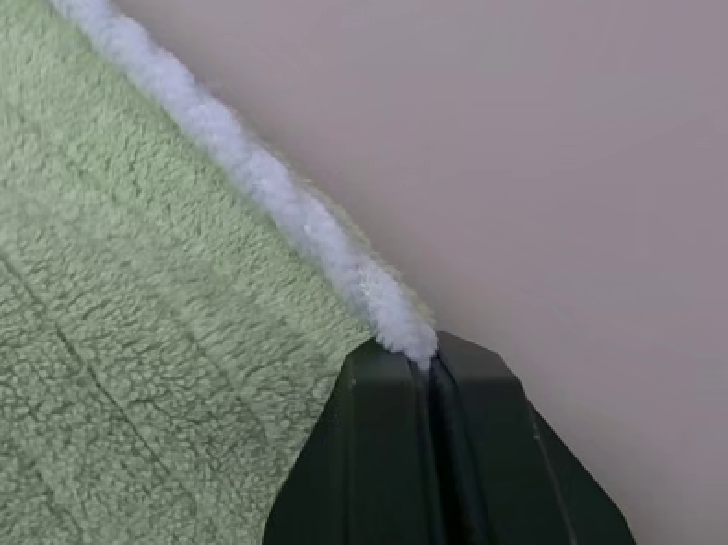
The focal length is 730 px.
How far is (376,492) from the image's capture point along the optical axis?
0.06 metres

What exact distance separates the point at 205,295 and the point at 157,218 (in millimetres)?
14

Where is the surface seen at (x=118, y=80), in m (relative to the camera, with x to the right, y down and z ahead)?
(-0.037, -0.029, 0.107)

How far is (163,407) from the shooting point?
8.9 cm

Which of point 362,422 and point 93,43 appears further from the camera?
point 93,43

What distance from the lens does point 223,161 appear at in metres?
0.10

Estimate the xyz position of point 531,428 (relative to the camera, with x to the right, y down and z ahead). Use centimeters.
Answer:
(1.6, 1.5, 7.3)

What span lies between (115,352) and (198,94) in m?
0.04

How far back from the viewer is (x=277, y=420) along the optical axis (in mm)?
92

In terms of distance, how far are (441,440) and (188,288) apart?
1.63 inches

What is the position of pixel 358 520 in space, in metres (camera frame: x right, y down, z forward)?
(-0.001, 0.021, 0.061)

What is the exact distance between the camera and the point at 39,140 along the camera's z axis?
102 millimetres

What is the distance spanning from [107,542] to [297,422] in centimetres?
2.6

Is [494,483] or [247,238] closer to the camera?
[494,483]

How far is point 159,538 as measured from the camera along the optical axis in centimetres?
8.4

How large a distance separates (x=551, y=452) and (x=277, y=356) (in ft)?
0.12

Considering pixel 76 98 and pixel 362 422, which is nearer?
pixel 362 422

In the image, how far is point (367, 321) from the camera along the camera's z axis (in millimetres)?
90

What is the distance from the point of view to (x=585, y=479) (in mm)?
70

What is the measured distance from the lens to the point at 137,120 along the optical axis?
0.10m

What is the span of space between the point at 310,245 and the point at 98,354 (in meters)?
0.03
